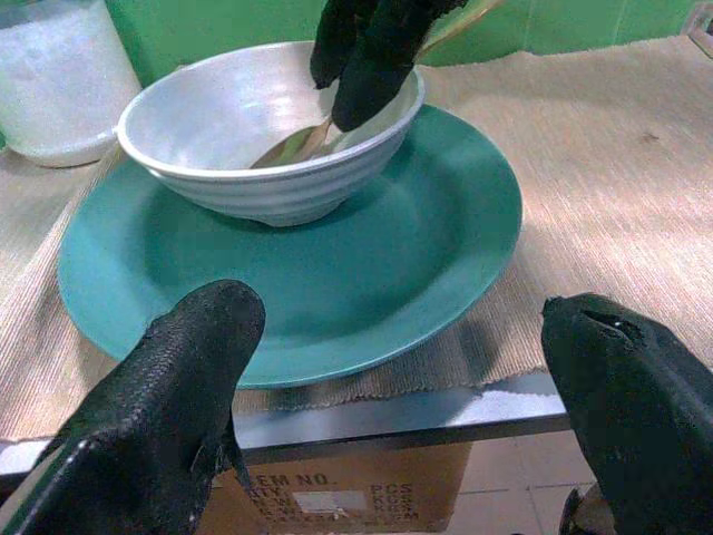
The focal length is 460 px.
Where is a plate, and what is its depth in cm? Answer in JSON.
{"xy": [362, 283], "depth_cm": 21.3}
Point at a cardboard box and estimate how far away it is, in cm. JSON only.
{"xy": [399, 490], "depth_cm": 64.1}
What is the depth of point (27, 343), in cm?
20.6
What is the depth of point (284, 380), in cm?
16.0
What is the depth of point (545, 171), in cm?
27.2
